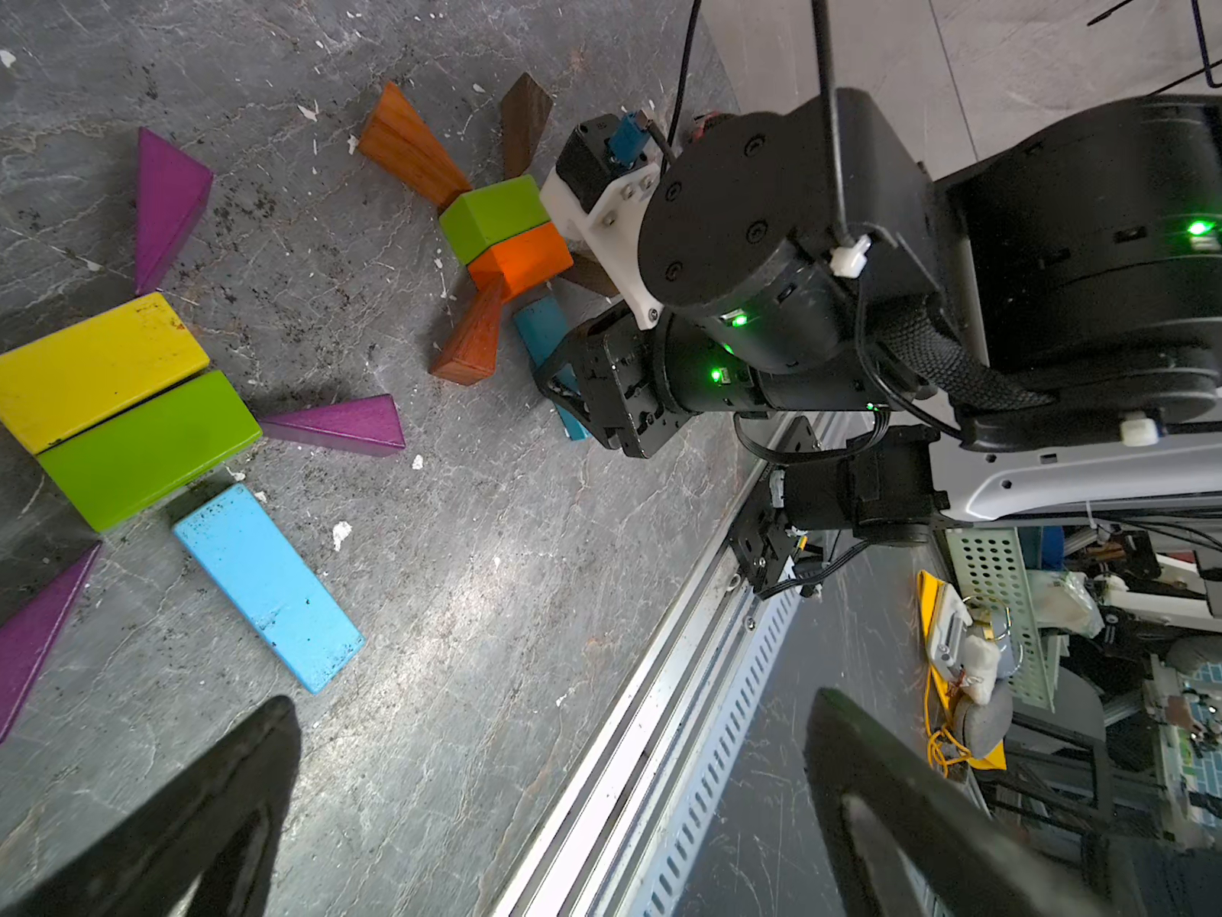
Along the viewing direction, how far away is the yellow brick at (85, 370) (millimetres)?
approx. 174 mm

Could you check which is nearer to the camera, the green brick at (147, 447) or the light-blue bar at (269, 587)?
the green brick

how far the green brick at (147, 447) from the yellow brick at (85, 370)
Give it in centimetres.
approx. 3.0 cm

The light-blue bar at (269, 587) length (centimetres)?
approx. 8.5 cm

